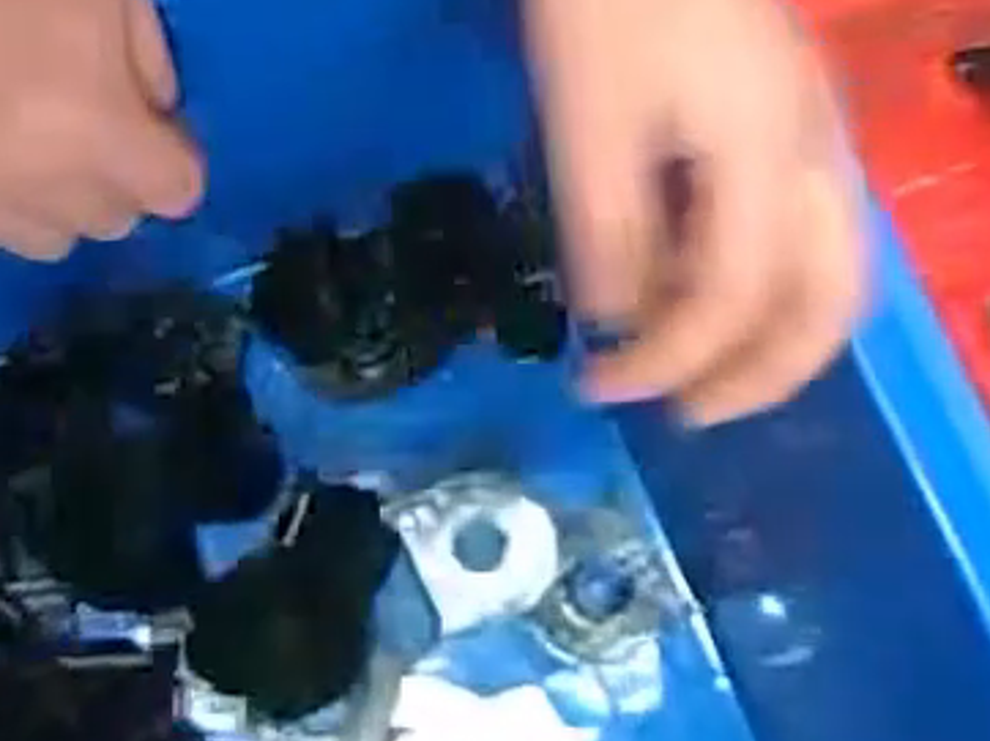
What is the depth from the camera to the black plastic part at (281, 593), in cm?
66.3
